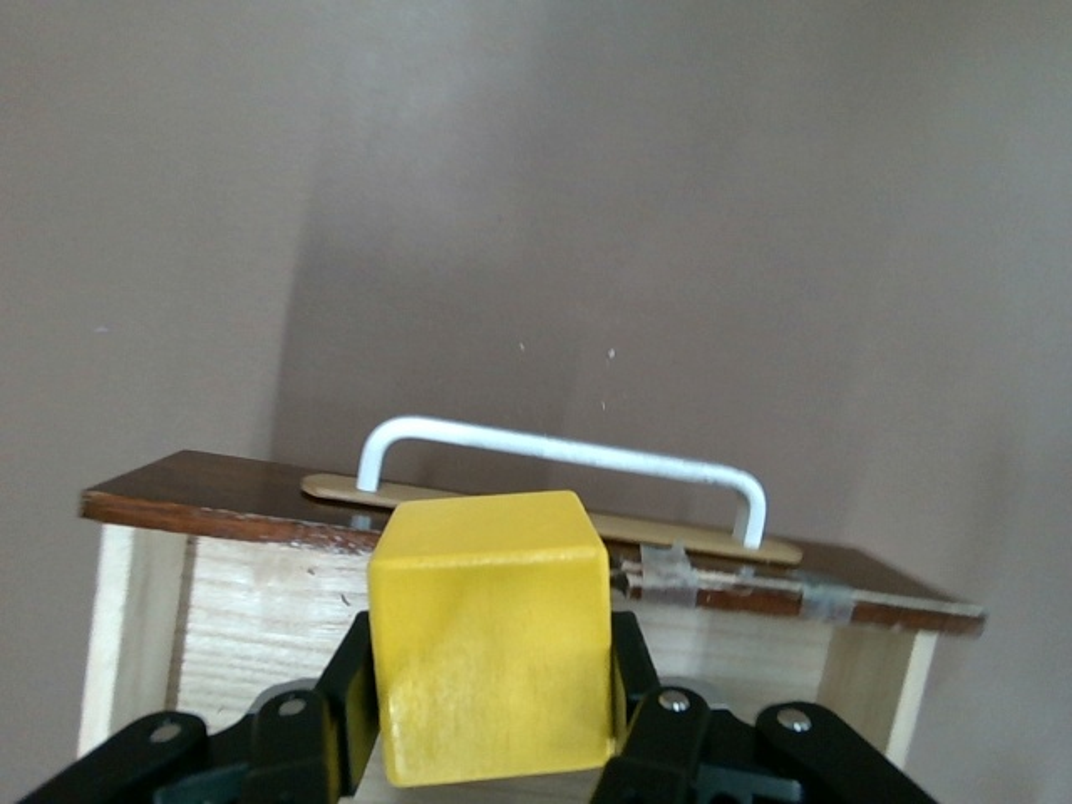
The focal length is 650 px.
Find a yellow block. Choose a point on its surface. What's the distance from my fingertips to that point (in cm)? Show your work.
Where the fingertips would meet: pixel (497, 640), depth ≈ 16.4 cm
Yellow block: pixel (488, 633), depth ≈ 13.2 cm
Ahead = object depth − fingertip depth = 13.2 − 16.4 = -3.2 cm
Right of the fingertips ≈ 0.0 cm
Down from the fingertips ≈ -1.3 cm
Total distance = √(ahead² + right² + down²) = √((-3.2)² + 0.0² + (-1.3)²) = 3.5 cm
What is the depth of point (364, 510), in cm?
23.3
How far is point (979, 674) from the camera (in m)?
0.48
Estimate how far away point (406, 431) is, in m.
0.24
